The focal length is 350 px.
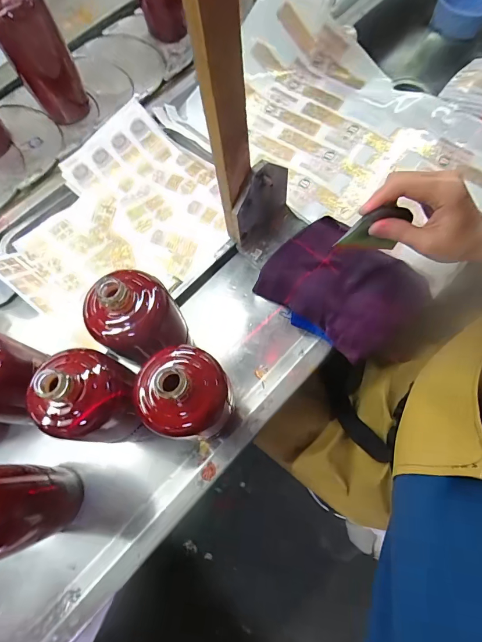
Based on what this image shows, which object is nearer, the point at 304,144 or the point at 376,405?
the point at 376,405

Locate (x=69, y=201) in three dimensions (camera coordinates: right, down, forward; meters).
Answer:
(-0.264, -0.184, 0.558)

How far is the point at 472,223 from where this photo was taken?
1.087ft

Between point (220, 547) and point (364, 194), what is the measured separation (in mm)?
1003

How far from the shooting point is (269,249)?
518mm

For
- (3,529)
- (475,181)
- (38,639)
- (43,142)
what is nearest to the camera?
(3,529)

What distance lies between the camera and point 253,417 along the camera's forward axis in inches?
17.43

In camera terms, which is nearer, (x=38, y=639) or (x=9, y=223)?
(x=38, y=639)

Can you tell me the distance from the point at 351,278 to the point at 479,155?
33.0 cm

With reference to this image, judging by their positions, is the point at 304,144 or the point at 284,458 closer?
the point at 284,458

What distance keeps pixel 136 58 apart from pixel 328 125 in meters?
0.360

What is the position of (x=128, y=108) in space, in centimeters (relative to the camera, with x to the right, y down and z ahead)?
(-17.8, -33.7, 57.6)

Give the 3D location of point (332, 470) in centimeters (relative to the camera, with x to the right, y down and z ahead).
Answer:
(13.8, 22.7, 51.6)

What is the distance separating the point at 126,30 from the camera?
0.679 meters

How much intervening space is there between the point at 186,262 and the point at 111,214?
14.8 cm

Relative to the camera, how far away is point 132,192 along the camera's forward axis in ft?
1.859

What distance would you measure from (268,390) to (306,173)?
0.358 metres

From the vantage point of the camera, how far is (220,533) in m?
1.013

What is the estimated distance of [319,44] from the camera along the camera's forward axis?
0.622 metres

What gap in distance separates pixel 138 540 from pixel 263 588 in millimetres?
767

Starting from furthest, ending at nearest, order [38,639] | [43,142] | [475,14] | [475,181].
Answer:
[475,14] > [43,142] > [475,181] > [38,639]

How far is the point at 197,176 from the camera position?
0.574 meters

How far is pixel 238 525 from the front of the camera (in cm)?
102.4
